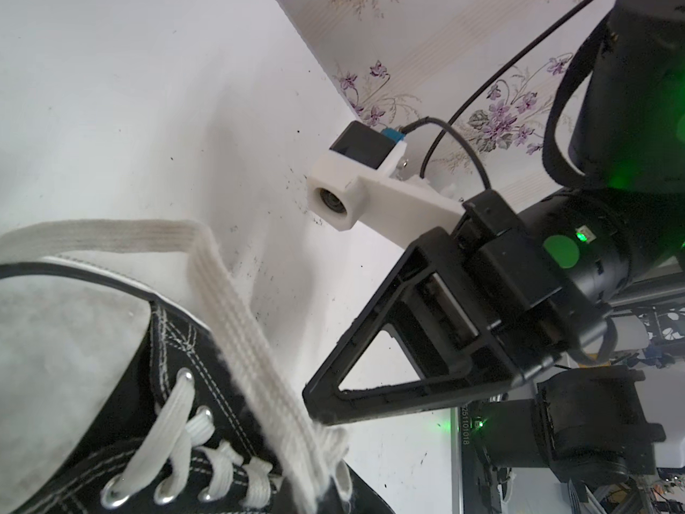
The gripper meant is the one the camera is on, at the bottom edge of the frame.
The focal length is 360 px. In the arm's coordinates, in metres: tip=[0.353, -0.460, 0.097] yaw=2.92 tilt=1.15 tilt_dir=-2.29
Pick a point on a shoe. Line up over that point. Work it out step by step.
Shoe: at (45, 406)
Where the gripper would land: (219, 488)
Gap right in the image ≈ -0.055 m
Gap up in the image ≈ 0.019 m
Image right, in the arm's axes = (cos(yaw), sin(yaw)) = (cos(2.92), sin(2.92)) = (-0.976, 0.220)
Image up, in the arm's axes = (-sin(yaw), cos(yaw)) = (-0.220, -0.976)
Move = gap right × image right + gap up × image up = -0.055 × (-0.976, 0.220) + 0.019 × (-0.220, -0.976) = (0.050, -0.031) m
Target = tip + move = (0.353, -0.460) + (0.050, -0.031) = (0.403, -0.491) m
Distance to move = √(0.050² + (-0.031)²) = 0.059 m
Lined up to begin with (within 0.02 m)? 0.059 ≥ 0.02, so no
